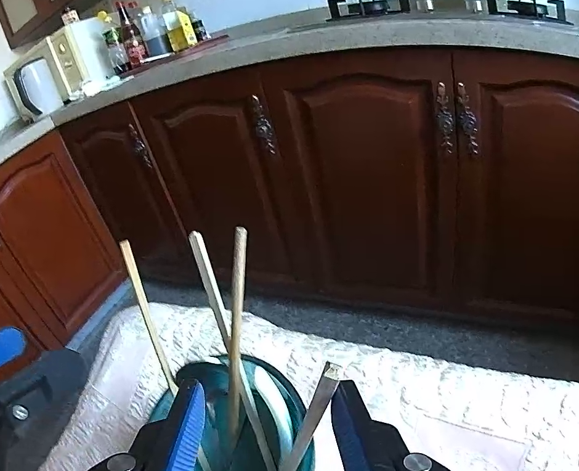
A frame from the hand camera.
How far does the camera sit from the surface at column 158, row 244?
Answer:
126.0 centimeters
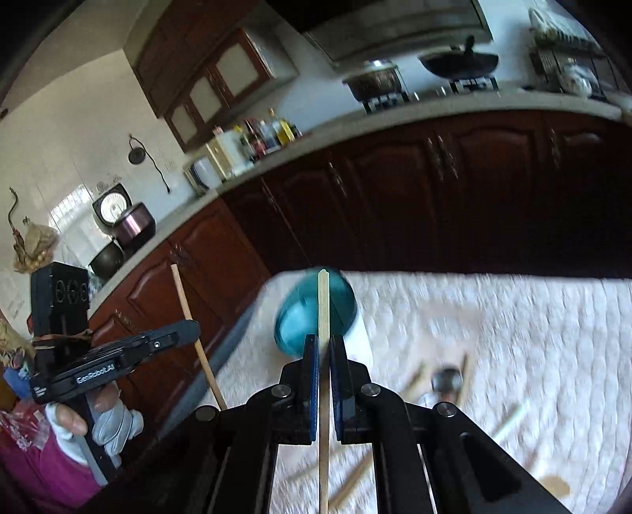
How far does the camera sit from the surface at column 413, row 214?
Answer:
85.8 centimeters
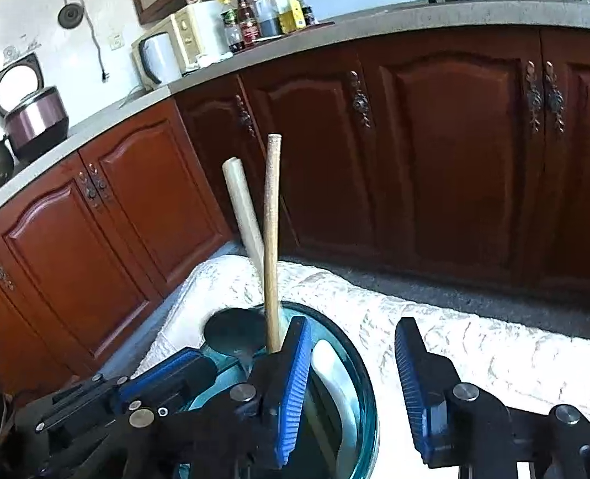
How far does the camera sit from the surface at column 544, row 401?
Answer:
16.0 centimeters
